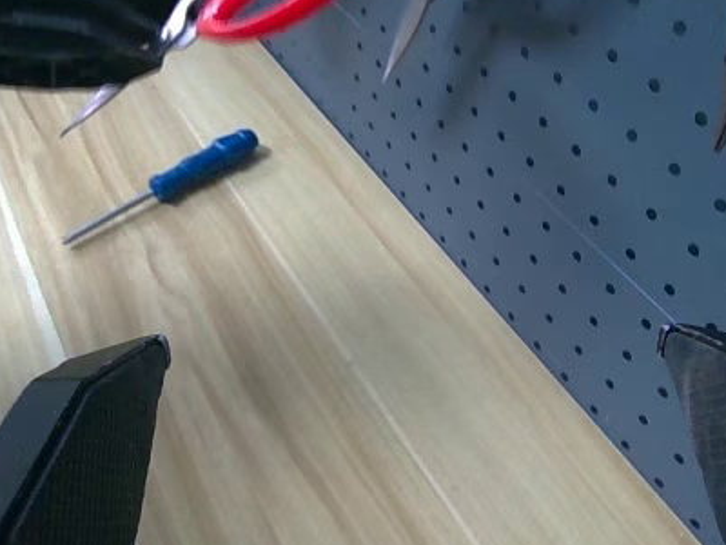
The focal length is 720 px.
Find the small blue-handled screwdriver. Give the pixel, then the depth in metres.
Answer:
(204, 164), 0.494 metres

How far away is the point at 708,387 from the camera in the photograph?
9.2cm

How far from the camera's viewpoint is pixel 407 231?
471 mm

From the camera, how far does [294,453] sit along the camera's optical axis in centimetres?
35.7

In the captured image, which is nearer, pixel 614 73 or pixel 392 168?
pixel 614 73

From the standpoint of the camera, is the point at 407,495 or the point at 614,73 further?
the point at 407,495

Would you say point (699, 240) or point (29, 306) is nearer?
point (699, 240)

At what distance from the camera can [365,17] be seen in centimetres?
45.4

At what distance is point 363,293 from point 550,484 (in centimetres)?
15.3

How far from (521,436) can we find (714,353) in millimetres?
292

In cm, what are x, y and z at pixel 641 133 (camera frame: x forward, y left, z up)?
(28.8, -11.1, 5.5)

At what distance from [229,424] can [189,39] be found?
7.60 inches

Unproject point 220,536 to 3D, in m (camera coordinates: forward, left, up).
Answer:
(0.326, 0.066, -0.123)

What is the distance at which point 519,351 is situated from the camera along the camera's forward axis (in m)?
0.408

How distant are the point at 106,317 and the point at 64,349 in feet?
0.099

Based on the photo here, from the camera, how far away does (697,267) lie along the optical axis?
285 millimetres

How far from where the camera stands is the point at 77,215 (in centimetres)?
46.8

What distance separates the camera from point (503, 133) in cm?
36.6
